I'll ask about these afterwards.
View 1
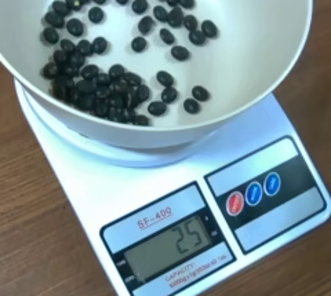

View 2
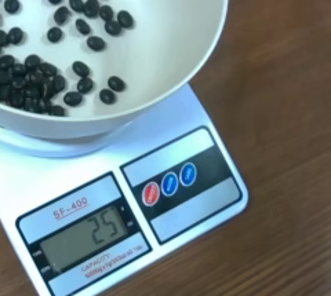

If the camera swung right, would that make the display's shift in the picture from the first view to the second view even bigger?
Yes
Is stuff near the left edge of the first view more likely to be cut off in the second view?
Yes
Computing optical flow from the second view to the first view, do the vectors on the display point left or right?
Right
